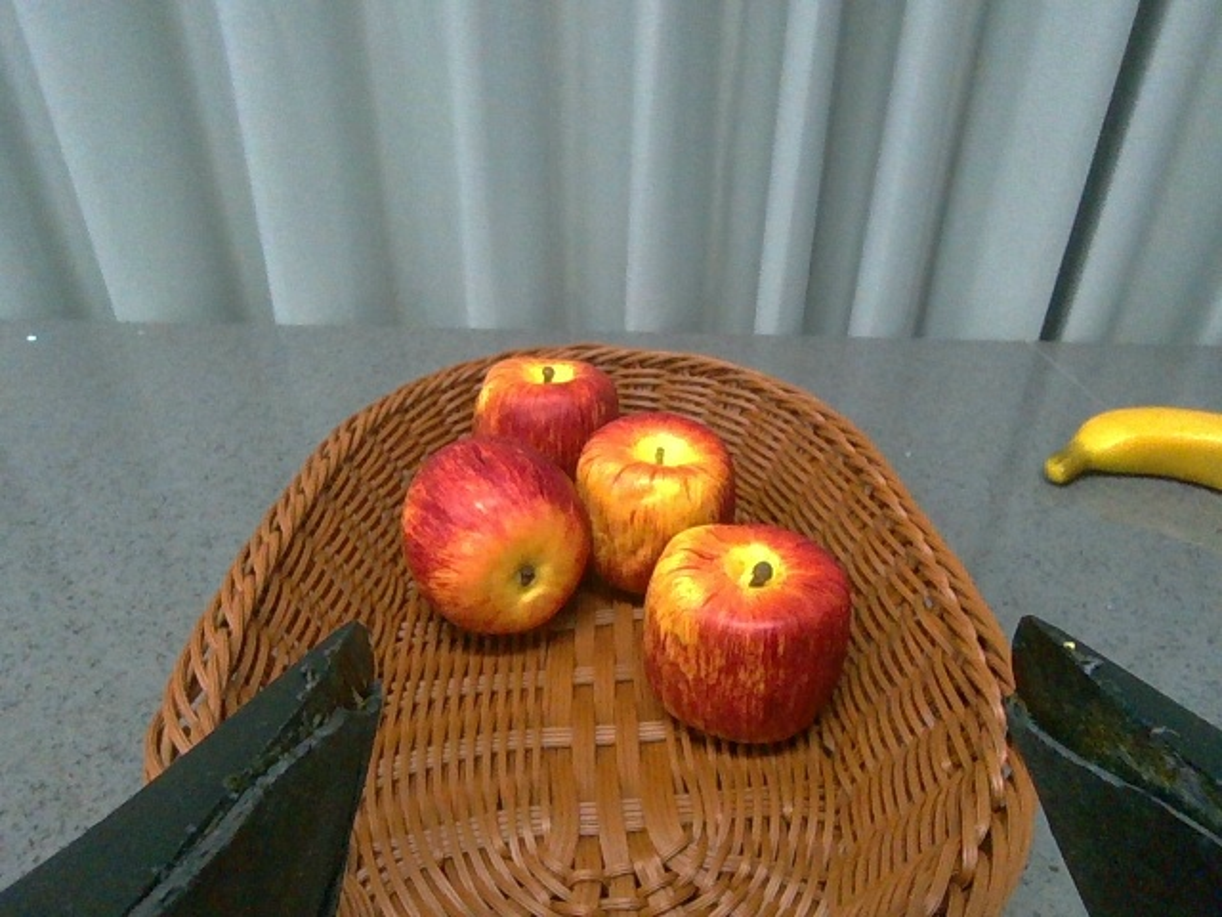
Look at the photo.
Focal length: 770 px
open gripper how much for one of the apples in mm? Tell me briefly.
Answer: Somewhere near 66 millimeters.
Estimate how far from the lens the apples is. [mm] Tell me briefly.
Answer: I'd estimate 229 millimeters.
